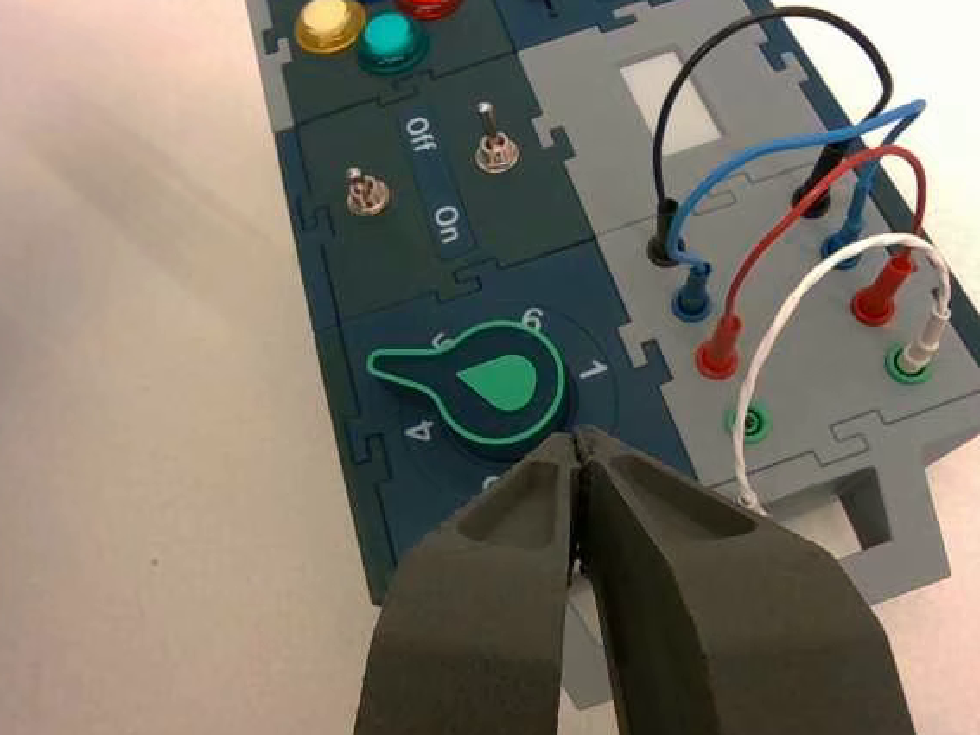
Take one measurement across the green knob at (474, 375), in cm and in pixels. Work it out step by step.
True size ≈ 3.8 cm
Endpoints: (442, 419), (515, 322)
Apparent size = sqrt((515 - 442)^2 + (419 - 322)^2) = 121 px
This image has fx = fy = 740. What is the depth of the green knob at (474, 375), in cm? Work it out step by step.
Depth = focal length * true size / apparent size = 740 * 3.8 / 121 = 23.2 cm
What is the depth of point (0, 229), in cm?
42.0
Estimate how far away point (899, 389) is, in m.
0.233
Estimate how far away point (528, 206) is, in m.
0.277
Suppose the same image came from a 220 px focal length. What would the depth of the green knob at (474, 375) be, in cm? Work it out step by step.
Depth = focal length * true size / apparent size = 220 * 3.8 / 121 = 6.9 cm
